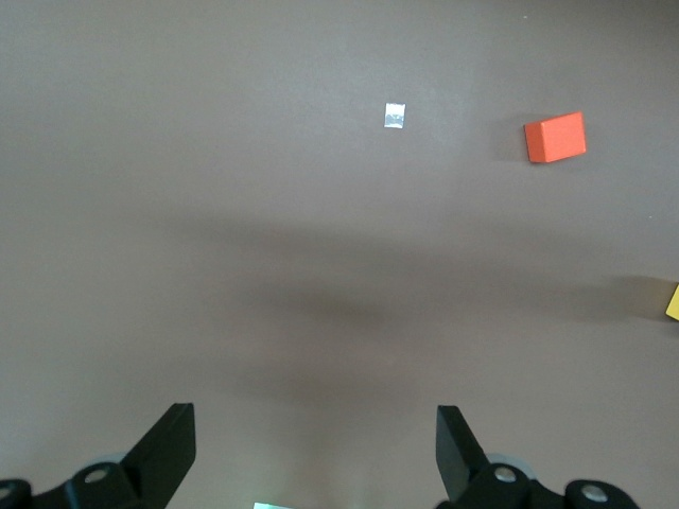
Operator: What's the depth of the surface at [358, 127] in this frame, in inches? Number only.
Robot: 21
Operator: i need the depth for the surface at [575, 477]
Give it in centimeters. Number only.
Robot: 66
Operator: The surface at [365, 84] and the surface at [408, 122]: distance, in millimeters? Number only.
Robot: 73
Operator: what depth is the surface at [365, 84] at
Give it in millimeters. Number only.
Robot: 518
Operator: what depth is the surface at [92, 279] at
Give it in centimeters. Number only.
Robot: 58
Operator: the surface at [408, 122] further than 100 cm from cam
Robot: no
